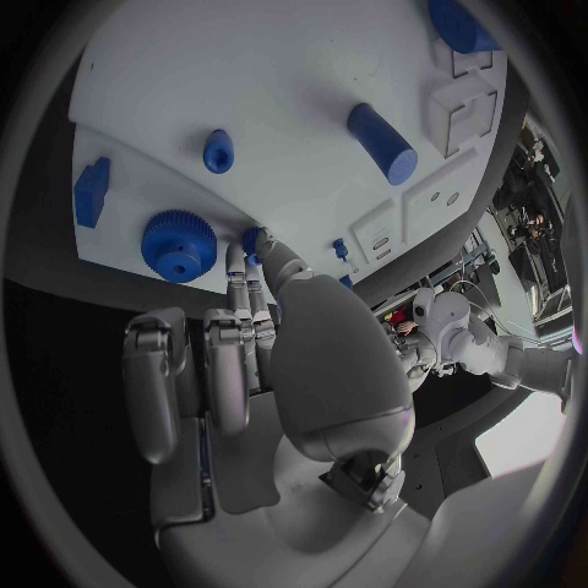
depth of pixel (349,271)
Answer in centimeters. 25.9 centimeters
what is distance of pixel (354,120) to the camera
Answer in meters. 0.060 meters
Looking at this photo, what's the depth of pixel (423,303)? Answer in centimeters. 24.0 centimeters
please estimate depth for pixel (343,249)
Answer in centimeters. 17.2 centimeters
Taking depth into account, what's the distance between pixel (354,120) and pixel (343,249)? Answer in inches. 4.7 inches
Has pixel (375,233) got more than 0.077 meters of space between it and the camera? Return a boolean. True
